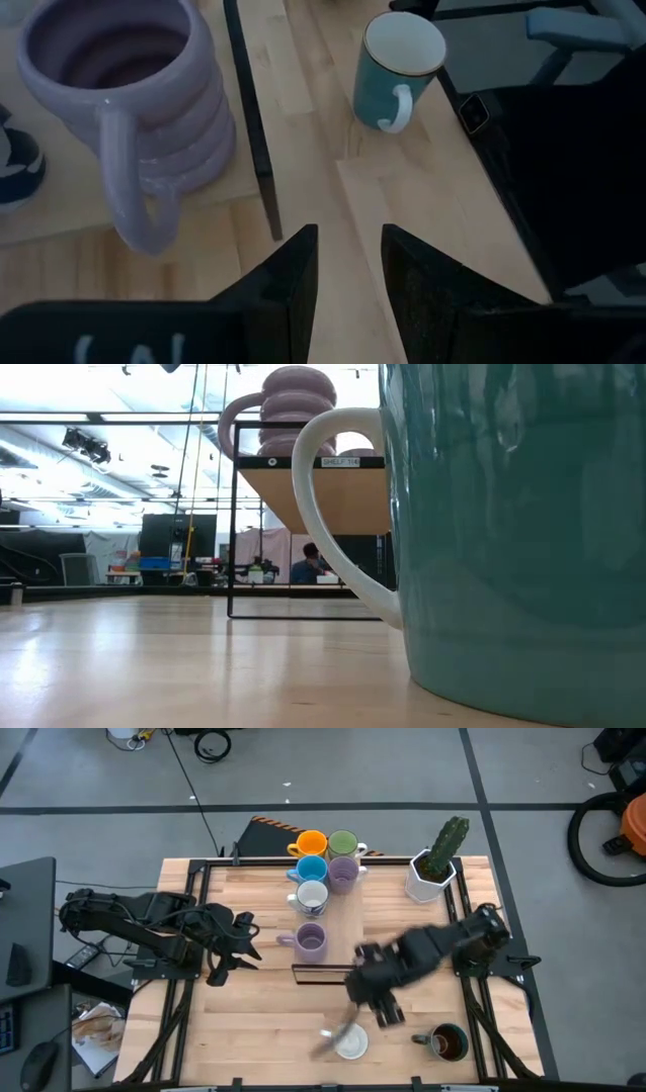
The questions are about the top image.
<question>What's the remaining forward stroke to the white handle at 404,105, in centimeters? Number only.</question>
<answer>25.8</answer>
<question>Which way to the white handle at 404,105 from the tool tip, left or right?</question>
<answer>right</answer>
